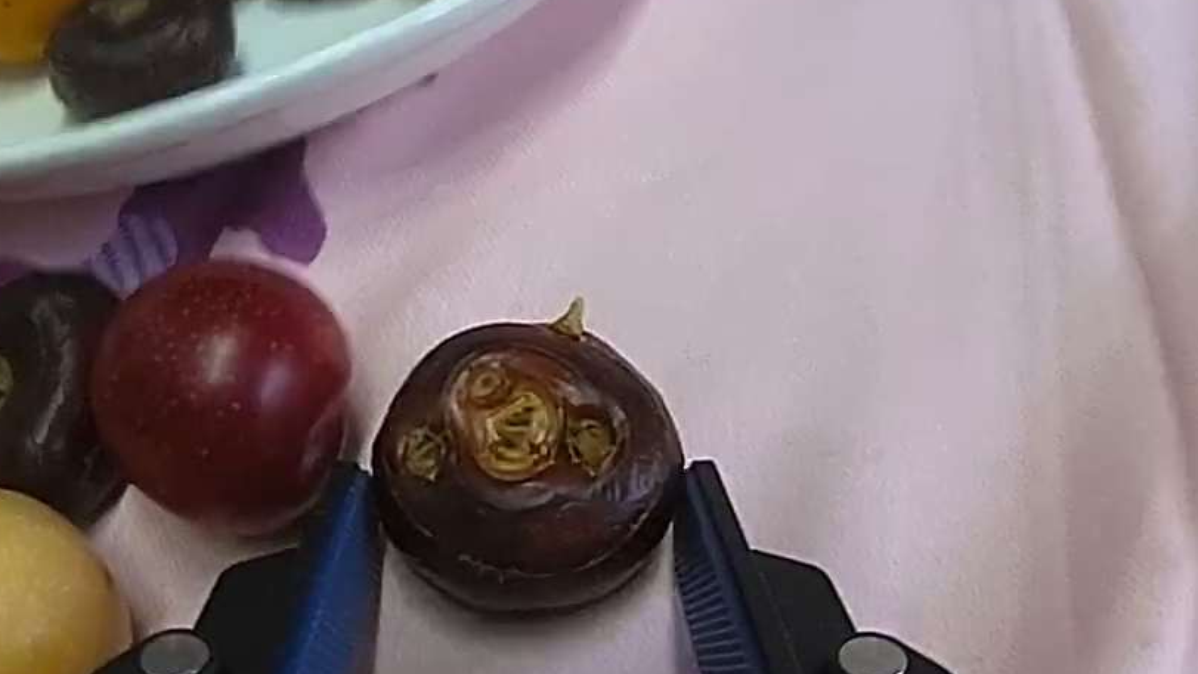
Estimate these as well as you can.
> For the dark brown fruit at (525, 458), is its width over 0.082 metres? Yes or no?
No.
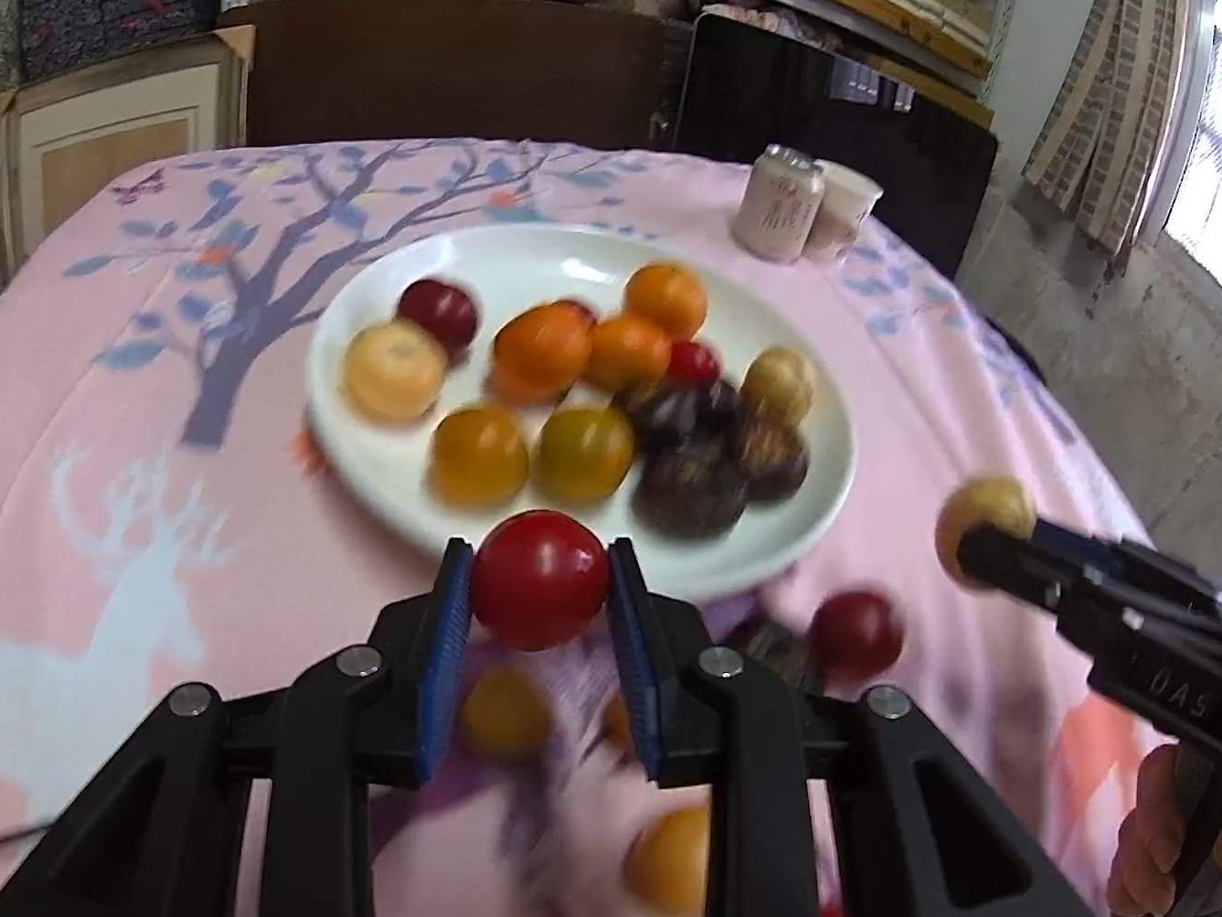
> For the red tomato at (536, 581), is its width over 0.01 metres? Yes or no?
Yes.
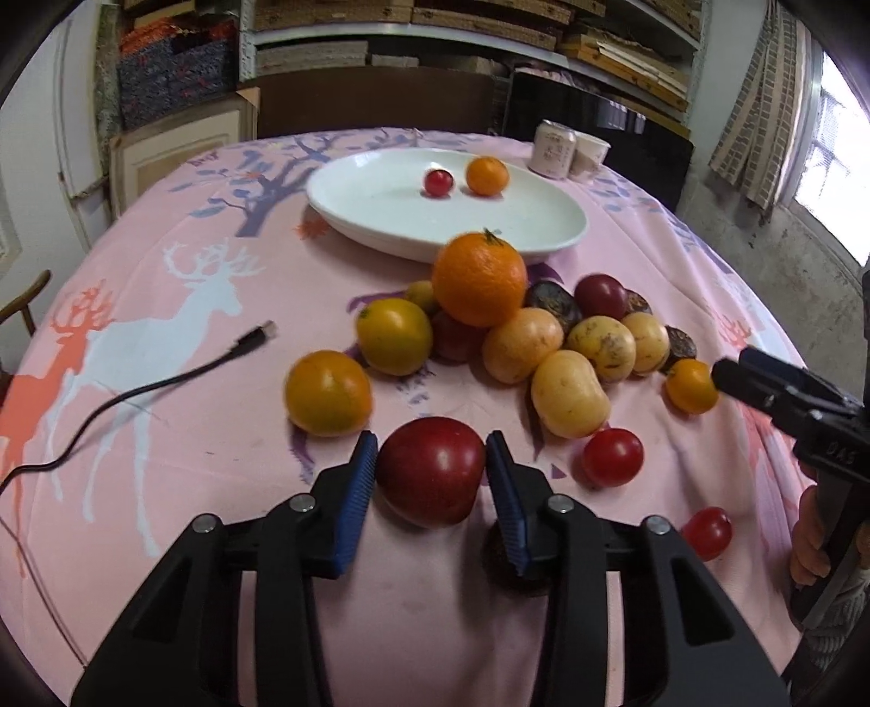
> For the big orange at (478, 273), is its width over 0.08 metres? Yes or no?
No.
